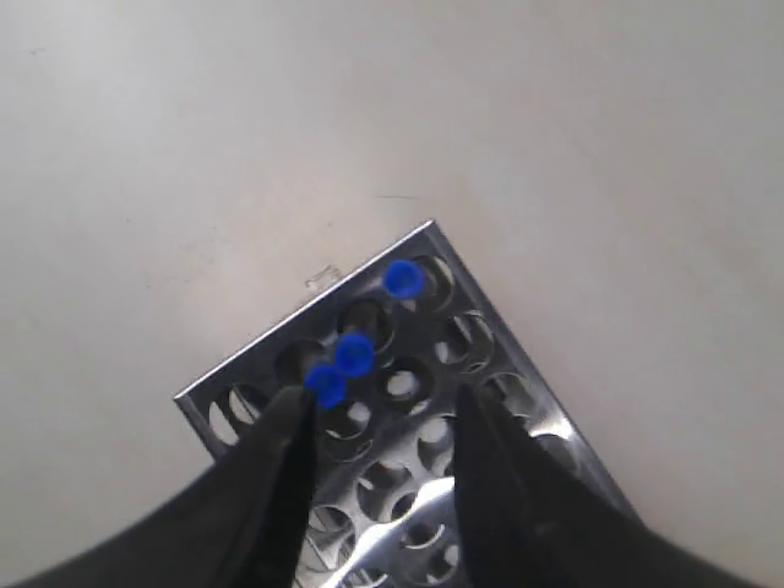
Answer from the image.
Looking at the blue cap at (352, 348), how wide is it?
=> about 11 millimeters
